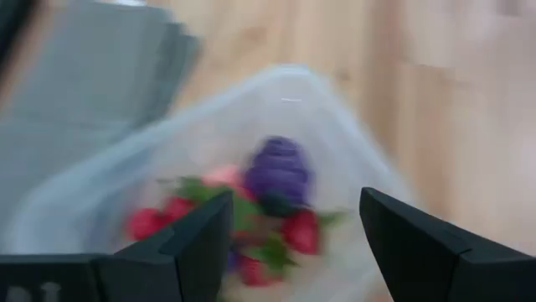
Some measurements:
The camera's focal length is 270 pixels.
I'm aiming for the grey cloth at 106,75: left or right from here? Left
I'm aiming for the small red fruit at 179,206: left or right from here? Left
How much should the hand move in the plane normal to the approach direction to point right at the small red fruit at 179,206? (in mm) 71 millimeters to the left; 39 millimeters down
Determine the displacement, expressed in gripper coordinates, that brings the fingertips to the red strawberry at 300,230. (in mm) 9 millimeters to the right; 55 millimeters down; 57 millimeters forward
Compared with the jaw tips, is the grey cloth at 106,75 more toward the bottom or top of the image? Top
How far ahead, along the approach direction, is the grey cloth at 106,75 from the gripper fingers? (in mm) Around 140 millimeters
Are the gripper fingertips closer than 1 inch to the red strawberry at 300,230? No
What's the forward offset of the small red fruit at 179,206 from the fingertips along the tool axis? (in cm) Around 6.1 centimeters
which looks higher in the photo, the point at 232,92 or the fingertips The point at 232,92
